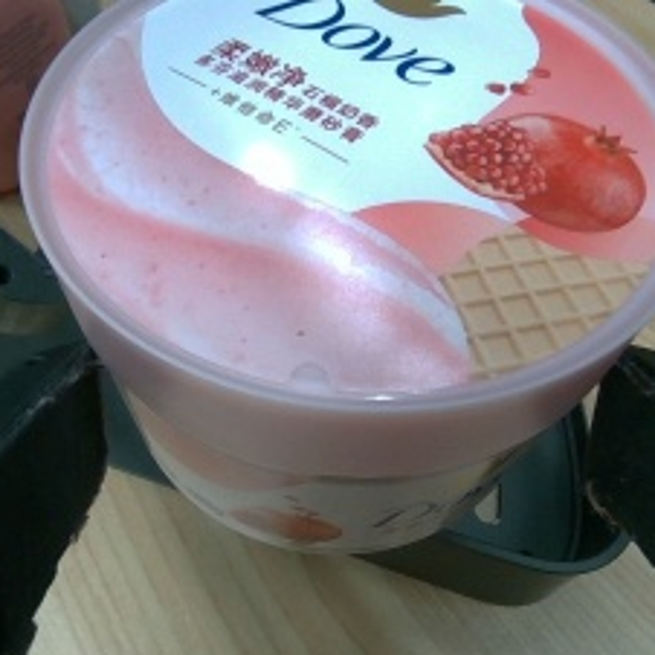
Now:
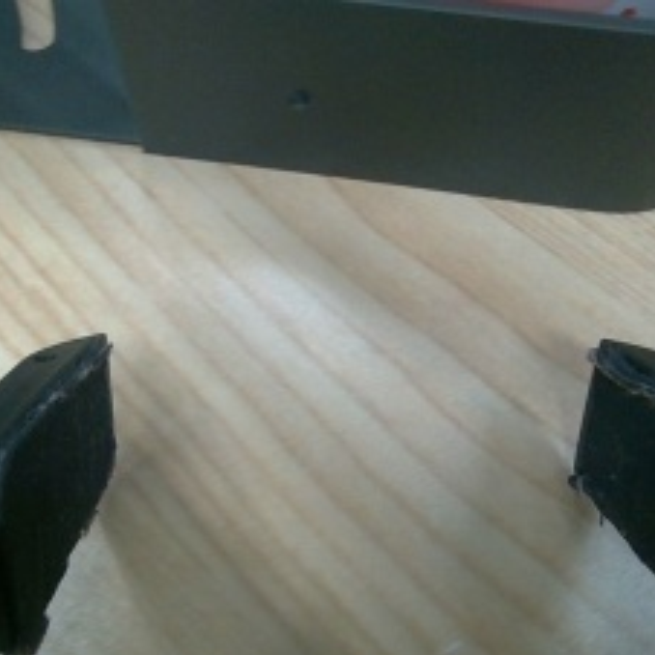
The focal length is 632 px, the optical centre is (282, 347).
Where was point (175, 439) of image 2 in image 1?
out of view
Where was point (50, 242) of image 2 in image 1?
[116, 560]
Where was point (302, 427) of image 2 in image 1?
out of view
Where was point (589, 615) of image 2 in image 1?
out of view
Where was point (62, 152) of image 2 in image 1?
[136, 491]
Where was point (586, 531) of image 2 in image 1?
out of view
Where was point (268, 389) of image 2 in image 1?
out of view
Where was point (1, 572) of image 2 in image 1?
on the gripper
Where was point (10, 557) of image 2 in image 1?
on the gripper
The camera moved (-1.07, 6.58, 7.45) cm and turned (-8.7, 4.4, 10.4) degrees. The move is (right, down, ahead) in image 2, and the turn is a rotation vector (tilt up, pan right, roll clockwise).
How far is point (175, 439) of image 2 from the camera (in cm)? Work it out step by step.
Match in image 1: out of view, so can't triangulate
Depth by eye: about 10.7 cm
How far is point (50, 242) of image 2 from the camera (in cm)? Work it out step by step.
Match in image 1: (116, 560)
Lens distortion: small
Corrected for the turn = (116, 560) rotated by (8.7, -4.4, -10.4) degrees = (104, 491)
Disparity in y = 491 - 242 = 249 px
Pixels from centre = 491 - 347 = 144 px
Depth = (focal length * move down - pixels from centre * move ahead) / disparity = (632 * 6.58 - 144 * 7.45) / 249 = (4158.56 - 1072.8) / 249 = 3085.76 / 249 = 12.4 cm
